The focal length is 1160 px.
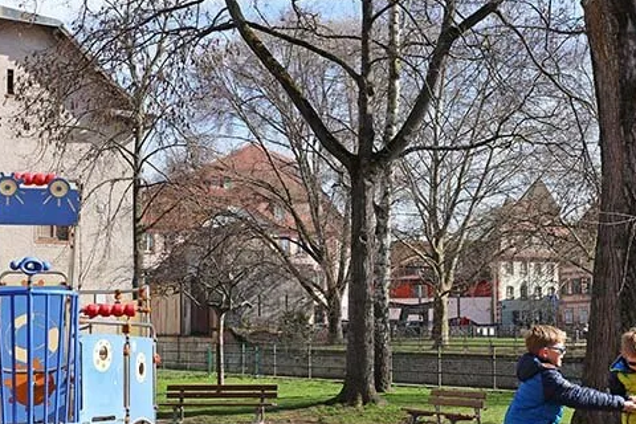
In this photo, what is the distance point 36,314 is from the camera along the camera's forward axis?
35.1 feet

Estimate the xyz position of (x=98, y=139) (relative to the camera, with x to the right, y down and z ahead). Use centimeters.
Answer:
(-800, -263, 4303)

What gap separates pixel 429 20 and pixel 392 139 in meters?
2.85

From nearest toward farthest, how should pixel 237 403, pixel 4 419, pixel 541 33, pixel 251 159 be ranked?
1. pixel 4 419
2. pixel 541 33
3. pixel 237 403
4. pixel 251 159

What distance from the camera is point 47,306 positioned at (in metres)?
10.7

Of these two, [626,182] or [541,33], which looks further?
[541,33]

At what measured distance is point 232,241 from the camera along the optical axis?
49.1 m

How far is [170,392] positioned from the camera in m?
24.9

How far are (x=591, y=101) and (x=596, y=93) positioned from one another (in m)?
10.8

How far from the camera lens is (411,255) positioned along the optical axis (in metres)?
60.6

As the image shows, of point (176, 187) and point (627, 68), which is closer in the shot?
point (627, 68)

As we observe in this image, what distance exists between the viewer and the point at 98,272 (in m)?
46.0

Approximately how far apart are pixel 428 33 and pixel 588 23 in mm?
14889

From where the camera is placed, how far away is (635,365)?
27.6 feet

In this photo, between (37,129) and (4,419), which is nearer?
(4,419)

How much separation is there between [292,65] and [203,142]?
4.75 m

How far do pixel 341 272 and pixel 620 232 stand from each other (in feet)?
123

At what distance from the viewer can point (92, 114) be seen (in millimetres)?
23154

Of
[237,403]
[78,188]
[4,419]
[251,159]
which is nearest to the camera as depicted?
[4,419]

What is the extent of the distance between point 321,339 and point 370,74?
32.9 metres

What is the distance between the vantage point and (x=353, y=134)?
44.3m

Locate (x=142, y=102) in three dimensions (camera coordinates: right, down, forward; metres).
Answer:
(-3.40, -2.11, 22.83)

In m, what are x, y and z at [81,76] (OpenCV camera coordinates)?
(-4.29, -2.46, 21.47)
